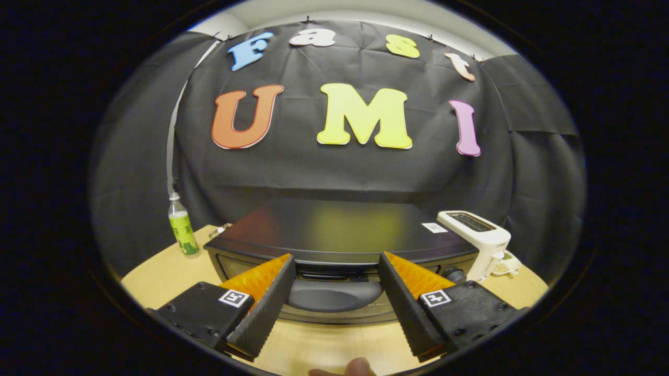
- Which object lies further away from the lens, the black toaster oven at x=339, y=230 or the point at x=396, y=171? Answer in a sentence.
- Of the black toaster oven at x=339, y=230 and the point at x=396, y=171, the one with the larger depth is the point at x=396, y=171.
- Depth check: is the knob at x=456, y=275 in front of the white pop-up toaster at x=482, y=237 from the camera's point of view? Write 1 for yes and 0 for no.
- 1
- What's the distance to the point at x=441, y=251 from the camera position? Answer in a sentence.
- From the lens, the point at x=441, y=251 is about 15.3 cm away.
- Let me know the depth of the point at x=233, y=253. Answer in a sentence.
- The distance between the lens and the point at x=233, y=253 is 13.8 cm.
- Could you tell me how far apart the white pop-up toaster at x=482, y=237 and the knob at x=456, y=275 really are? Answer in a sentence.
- From the white pop-up toaster at x=482, y=237 to the knob at x=456, y=275 it is 14.8 cm.
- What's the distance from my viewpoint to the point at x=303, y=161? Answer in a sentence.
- The camera sees the point at x=303, y=161 at a depth of 51.4 cm.
